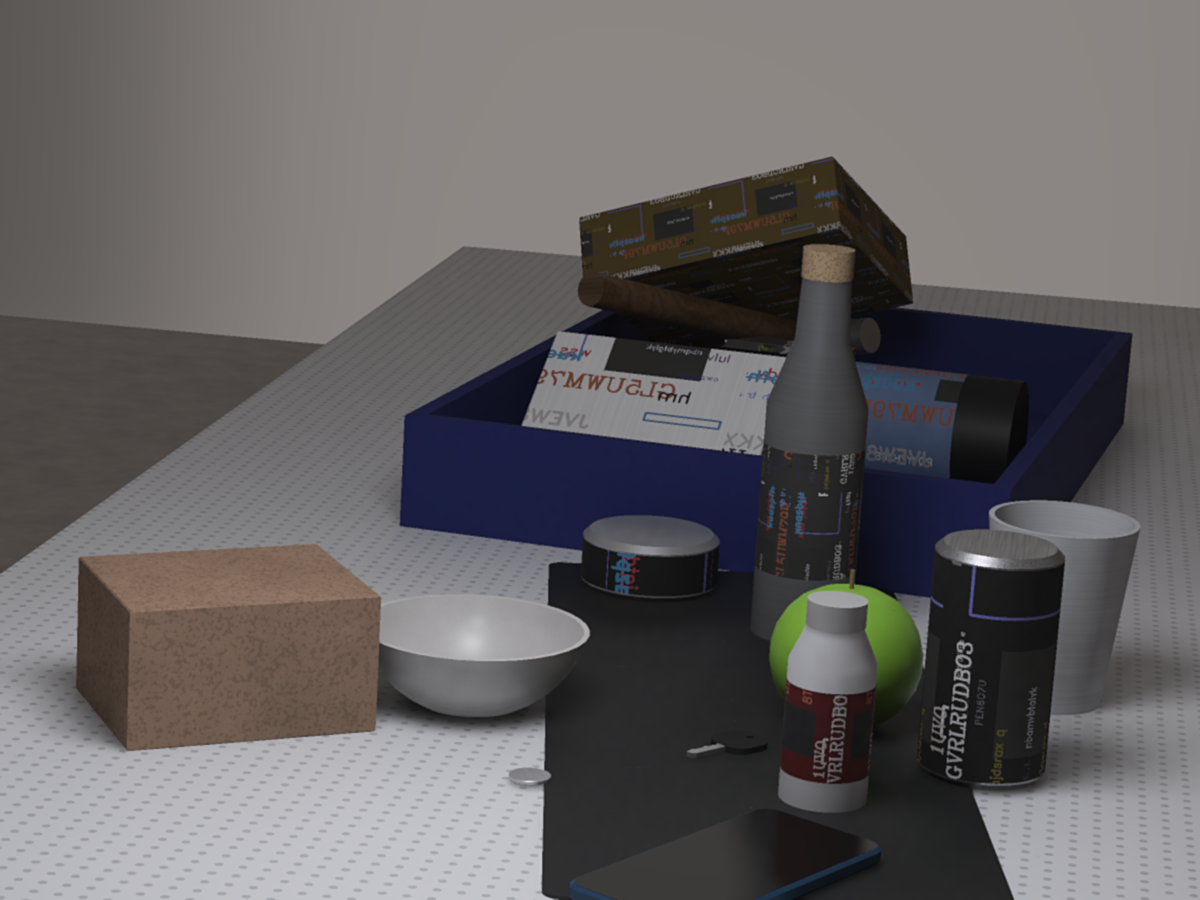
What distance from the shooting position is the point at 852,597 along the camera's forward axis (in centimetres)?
148.4

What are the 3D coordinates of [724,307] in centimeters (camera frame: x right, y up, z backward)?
(9.2, 10.6, -222.7)

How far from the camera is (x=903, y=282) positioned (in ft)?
7.486

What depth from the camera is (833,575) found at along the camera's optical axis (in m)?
1.753

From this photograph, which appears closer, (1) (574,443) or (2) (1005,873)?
(2) (1005,873)

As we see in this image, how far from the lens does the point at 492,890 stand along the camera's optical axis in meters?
1.359

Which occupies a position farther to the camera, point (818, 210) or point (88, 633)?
point (818, 210)

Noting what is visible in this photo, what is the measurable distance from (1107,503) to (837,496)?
0.476m

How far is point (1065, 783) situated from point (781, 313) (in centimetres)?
80.5

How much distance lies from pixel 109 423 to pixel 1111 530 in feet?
13.082

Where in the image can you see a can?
[650,558]

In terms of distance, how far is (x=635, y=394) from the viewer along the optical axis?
2.012m

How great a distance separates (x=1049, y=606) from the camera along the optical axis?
1.512 meters

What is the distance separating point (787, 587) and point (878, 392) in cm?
38.7

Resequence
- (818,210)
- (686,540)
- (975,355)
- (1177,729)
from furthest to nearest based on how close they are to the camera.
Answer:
(975,355) → (818,210) → (686,540) → (1177,729)

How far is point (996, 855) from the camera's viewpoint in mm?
1436

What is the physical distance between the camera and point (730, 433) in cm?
197.8

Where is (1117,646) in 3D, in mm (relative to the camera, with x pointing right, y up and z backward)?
(311, -118, -1803)
